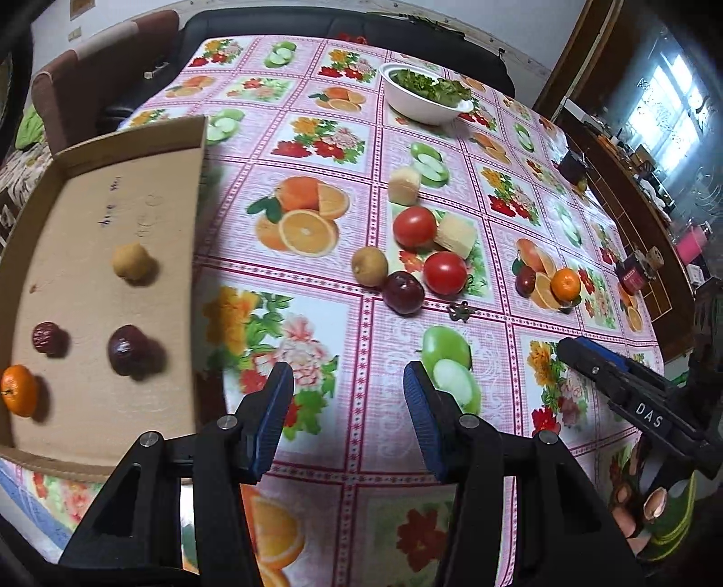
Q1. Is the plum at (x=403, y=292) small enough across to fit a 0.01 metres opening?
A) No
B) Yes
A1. A)

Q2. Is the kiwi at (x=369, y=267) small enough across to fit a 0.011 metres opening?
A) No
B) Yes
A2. A)

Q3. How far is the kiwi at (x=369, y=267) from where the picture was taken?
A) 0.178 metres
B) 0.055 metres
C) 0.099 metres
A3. A)

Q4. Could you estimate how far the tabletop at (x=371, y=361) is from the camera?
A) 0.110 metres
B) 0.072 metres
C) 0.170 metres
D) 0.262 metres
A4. C)

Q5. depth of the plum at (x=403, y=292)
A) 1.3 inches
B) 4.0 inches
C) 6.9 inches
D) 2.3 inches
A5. C)

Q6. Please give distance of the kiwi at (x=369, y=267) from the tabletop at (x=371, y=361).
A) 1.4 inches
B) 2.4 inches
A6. B)

